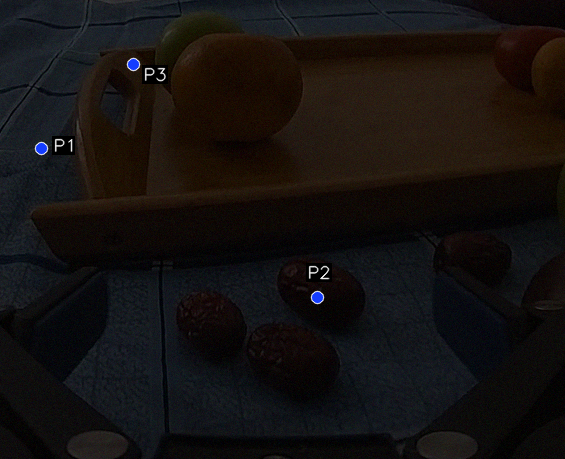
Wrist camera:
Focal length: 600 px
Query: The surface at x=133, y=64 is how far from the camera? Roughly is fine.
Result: Somewhere near 39cm.
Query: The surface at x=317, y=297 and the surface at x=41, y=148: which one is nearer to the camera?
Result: The surface at x=317, y=297, it seems.
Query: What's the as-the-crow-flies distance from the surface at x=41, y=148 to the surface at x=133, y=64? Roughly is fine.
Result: Estimated: 11cm.
